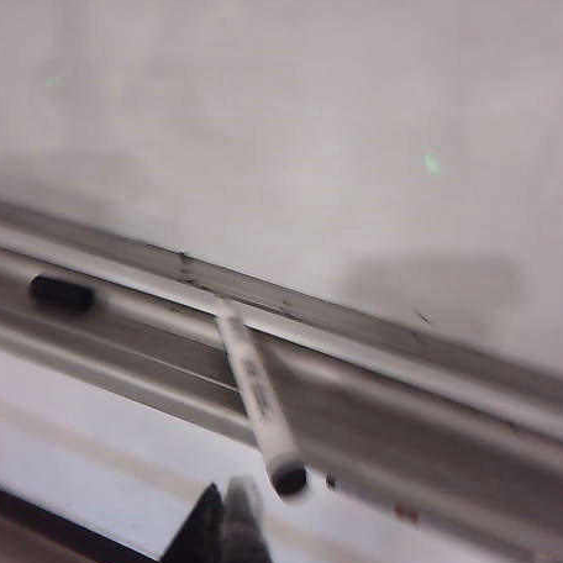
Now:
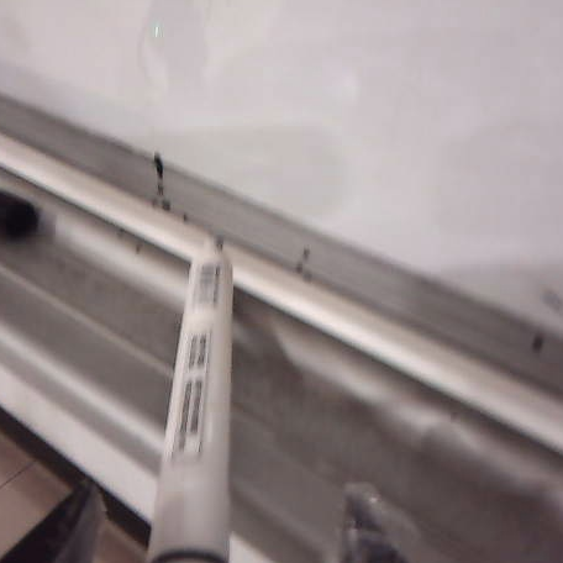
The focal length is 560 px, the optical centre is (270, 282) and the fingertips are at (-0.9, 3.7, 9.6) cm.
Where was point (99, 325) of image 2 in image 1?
[165, 361]
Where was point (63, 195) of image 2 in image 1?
[111, 280]
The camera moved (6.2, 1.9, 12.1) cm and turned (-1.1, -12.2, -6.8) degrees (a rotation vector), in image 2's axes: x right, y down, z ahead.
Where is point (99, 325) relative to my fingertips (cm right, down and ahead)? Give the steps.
In image 1: (165, 361)
Lens distortion: small
Corrected for the turn = (165, 361) rotated by (1.1, 12.2, 6.8) degrees = (278, 343)
Shift in x = 278 - 99 = 179 px
Pixels from centre = 278 - 270 = 8 px
Depth = (focal length · move right - pixels from centre · move ahead) / shift = (560 · 6.2 - 8 · 12.1) / 179 = (3472 - 96.8) / 179 = 3375.2 / 179 = 18.9 cm
Right of the camera = (x - centre x) · depth / focal length = (99 - 270) · 18.9 / 560 = -5.8 cm
Down from the camera = (y - centre y) · depth / focal length = (325 - 282) · 18.9 / 560 = 1.5 cm
Offset = (right, down, depth) - fingertips = (-5.8, 1.5, 18.9) - (-0.9, 3.7, 9.6) = (-4.9, -2.2, 9.3) cm
Between the fingers? no
